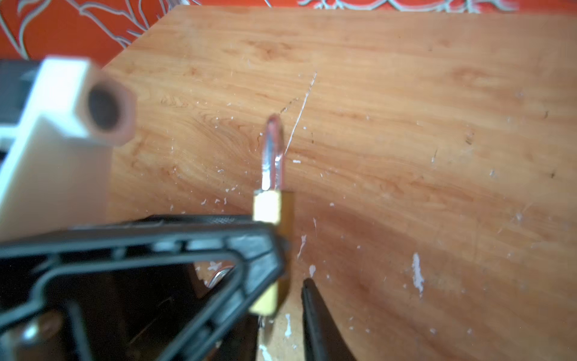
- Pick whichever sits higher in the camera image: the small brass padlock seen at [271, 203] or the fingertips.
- the small brass padlock seen at [271, 203]
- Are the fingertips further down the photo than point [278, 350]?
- no
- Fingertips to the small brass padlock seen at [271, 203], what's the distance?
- ~4.6 cm
